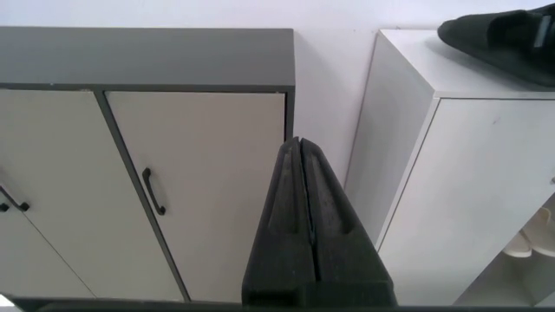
Input: Depth to the surface at (45, 294), please.
Output: The surface at (45, 294) sits about 76.5 cm away.
Input: Which one is less deep in the scene, the surface at (358, 48) or the surface at (464, 129)?
Output: The surface at (464, 129) is closer.
Input: Estimate how far from the lens the surface at (167, 103) is.
Output: Estimated at 36.4 cm.
